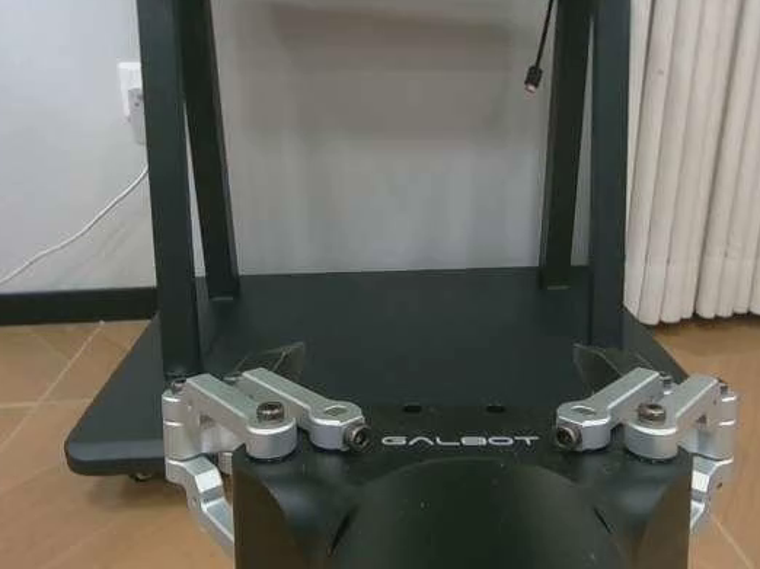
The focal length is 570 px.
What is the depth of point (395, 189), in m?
0.985
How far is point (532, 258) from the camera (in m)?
1.055
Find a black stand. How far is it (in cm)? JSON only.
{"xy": [437, 336], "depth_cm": 78.3}
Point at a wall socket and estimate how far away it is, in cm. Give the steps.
Position in the image: (125, 85)
Edges: (128, 61), (135, 142)
Size in pixels = √((135 - 128)² + (142 - 61)²) = 81 px
Actual size ≈ 12.5 cm
Distance from the camera = focal length × actual size / size in pixels = 570 × 12.5 / 81 = 88.0 cm
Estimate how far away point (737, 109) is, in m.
0.846
